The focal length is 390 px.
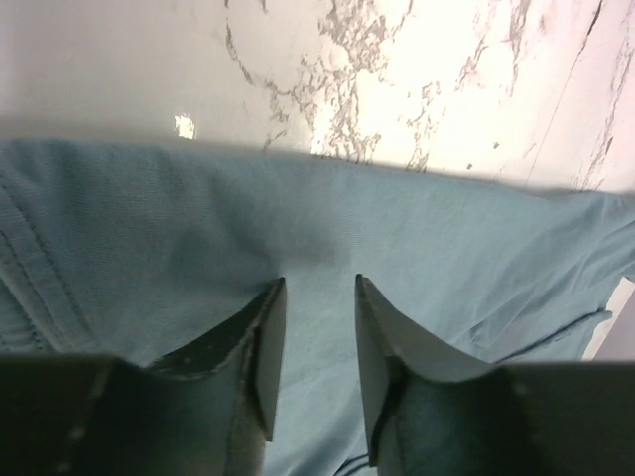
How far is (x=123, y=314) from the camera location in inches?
4.89

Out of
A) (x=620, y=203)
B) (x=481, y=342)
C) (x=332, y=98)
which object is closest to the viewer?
(x=332, y=98)

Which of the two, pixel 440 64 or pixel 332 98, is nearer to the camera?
pixel 332 98

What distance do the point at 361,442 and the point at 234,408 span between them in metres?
0.25

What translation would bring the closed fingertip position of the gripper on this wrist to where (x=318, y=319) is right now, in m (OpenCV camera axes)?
(0.000, 0.020, 0.038)

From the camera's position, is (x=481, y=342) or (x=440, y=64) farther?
(x=481, y=342)

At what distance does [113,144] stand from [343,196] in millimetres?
87

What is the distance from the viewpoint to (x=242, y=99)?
123 mm

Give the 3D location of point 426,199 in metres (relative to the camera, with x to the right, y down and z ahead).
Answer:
(0.051, -0.020, 0.194)

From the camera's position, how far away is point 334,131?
0.488 ft

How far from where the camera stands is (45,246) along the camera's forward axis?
0.333 ft

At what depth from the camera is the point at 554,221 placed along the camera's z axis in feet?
0.98

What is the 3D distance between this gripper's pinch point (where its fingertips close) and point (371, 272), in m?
0.05

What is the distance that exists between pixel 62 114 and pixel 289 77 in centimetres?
6.7

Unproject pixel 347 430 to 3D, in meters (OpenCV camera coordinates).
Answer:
(0.016, 0.125, 0.253)

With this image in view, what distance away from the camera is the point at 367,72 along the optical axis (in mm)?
146

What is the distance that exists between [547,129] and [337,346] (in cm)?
18.7

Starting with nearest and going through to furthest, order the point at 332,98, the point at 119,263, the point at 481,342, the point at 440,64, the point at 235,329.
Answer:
the point at 235,329 < the point at 119,263 < the point at 332,98 < the point at 440,64 < the point at 481,342

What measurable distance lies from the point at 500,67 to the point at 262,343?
0.592 feet

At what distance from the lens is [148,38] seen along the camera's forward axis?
10.1 centimetres

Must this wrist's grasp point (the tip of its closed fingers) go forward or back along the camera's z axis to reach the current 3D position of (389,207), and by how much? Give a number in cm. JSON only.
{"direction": "forward", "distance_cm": 3.1}

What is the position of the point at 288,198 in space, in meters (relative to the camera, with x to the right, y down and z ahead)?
(-0.013, -0.015, 0.144)

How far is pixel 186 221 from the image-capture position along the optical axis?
12.2 cm

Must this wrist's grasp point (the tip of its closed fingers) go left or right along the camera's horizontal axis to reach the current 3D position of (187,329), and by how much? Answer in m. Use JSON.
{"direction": "left", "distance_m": 0.049}

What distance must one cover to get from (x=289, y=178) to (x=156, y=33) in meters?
0.06

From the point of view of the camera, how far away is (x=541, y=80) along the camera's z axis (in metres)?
0.22

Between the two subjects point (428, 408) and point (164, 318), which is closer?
point (428, 408)
